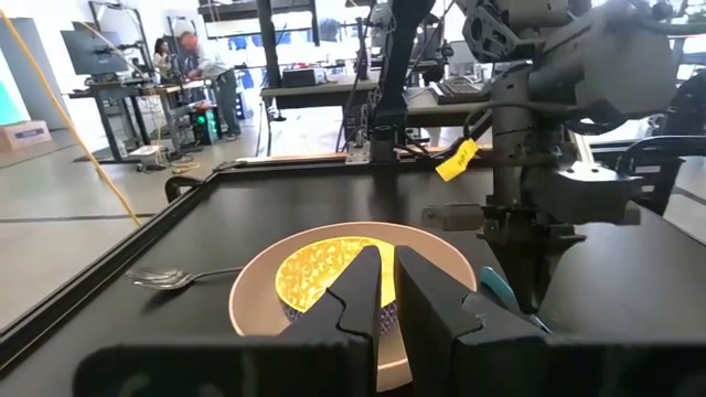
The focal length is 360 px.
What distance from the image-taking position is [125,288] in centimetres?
42.8

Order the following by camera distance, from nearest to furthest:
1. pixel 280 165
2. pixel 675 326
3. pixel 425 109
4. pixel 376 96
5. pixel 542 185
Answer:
pixel 542 185, pixel 675 326, pixel 376 96, pixel 280 165, pixel 425 109

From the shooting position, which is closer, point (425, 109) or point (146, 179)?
point (425, 109)

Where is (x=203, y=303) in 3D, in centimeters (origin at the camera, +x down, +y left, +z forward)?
(11.2, 16.6, 38.9)

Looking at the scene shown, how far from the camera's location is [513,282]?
1.046 ft

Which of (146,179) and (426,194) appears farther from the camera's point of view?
(146,179)

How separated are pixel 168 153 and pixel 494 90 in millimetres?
4800

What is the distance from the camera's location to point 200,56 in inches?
174.18

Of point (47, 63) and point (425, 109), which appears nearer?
point (425, 109)

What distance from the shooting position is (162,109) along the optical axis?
425.3cm

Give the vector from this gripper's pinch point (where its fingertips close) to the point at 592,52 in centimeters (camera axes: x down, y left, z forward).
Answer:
(-11.2, -13.7, 11.0)

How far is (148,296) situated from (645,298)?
0.527 m

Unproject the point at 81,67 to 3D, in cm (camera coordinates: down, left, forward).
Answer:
(-146.6, 300.7, 386.5)

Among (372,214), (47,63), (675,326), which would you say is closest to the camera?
(675,326)

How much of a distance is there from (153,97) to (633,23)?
5.095 meters

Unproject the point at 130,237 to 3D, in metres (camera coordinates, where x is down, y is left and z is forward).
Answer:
(0.053, 0.330, 0.520)

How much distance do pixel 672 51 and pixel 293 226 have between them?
462 mm

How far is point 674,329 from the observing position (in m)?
0.307

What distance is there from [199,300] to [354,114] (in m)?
0.800

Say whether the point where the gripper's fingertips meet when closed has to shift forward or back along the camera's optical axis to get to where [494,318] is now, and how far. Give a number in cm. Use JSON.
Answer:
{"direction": "back", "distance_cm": 4.7}

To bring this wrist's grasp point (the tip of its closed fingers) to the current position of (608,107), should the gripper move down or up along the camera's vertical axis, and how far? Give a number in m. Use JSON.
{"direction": "up", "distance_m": 0.078}

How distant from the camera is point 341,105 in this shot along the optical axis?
1.197 meters

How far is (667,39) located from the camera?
0.218m

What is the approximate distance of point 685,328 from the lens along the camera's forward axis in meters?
0.307

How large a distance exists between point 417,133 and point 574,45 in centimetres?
93.7

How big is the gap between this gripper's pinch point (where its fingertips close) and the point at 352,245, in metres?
0.250

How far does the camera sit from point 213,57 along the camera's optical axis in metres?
4.604
